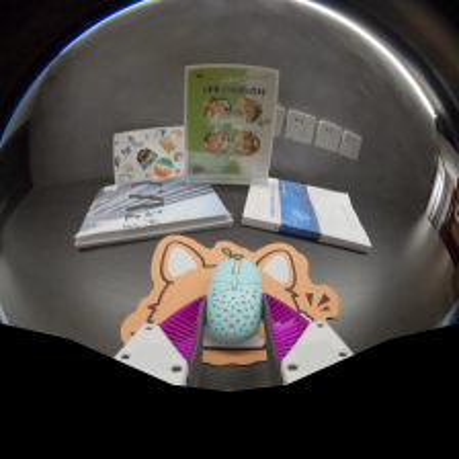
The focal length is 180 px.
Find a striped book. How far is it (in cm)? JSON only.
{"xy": [154, 212], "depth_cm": 32.1}
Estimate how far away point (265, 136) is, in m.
0.378
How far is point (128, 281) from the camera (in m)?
0.210
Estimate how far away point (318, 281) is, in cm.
24.6
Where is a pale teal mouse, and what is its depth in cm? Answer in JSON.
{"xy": [236, 304], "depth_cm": 13.7}
